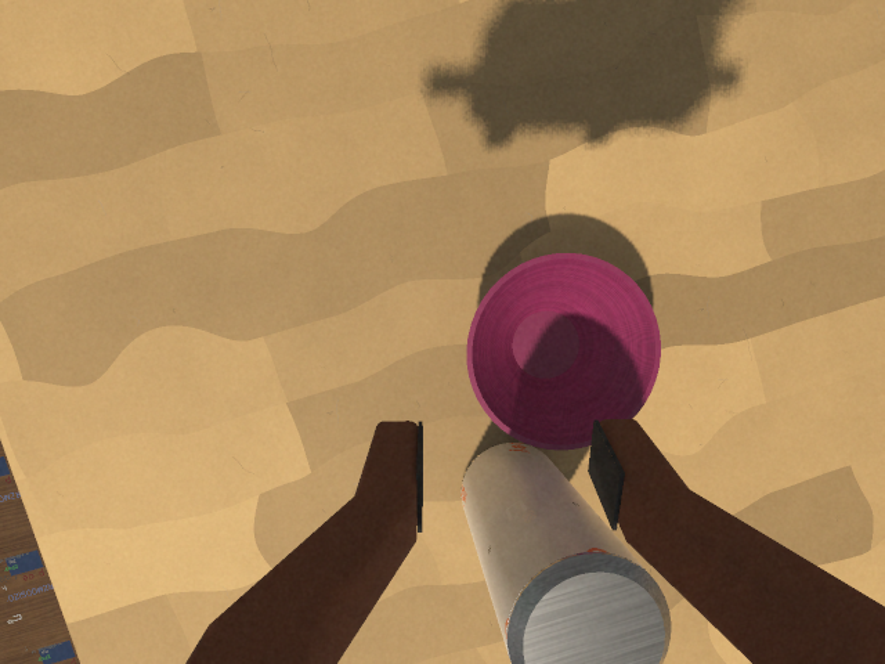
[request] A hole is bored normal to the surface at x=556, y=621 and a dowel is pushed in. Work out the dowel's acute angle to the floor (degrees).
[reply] 90
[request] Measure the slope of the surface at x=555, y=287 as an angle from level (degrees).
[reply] 52
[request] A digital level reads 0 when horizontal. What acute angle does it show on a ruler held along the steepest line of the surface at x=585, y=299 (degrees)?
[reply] 52
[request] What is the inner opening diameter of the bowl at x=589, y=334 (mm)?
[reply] 87
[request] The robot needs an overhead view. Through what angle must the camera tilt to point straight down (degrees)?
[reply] 7
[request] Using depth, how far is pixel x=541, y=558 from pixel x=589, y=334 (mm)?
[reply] 141
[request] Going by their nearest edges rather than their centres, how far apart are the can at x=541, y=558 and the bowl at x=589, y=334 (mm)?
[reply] 7
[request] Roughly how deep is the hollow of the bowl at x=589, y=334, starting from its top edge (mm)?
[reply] 34
